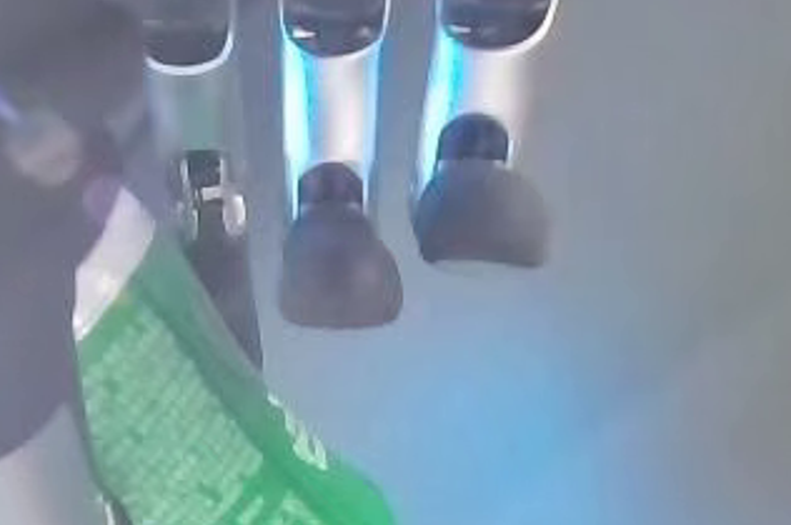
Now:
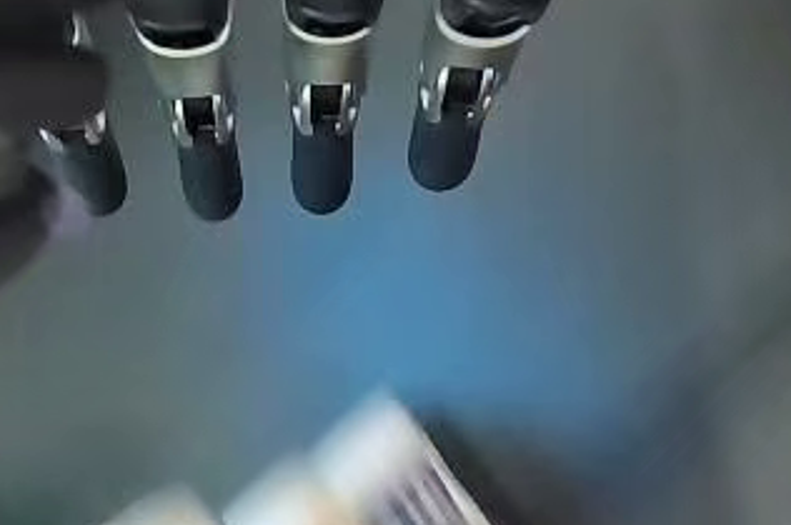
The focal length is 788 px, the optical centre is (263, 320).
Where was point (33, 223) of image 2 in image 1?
on the gripper
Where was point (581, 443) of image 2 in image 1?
out of view
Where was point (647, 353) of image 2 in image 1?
out of view
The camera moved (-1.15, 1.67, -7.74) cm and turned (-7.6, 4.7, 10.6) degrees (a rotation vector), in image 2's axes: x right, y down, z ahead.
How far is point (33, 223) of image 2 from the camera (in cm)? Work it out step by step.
Same point in image 1: it moves with the camera, so can't triangulate
Depth ≈ 6.7 cm
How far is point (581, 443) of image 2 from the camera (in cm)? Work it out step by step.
Same point in image 1: out of view, so can't triangulate
Depth ≈ 34.0 cm
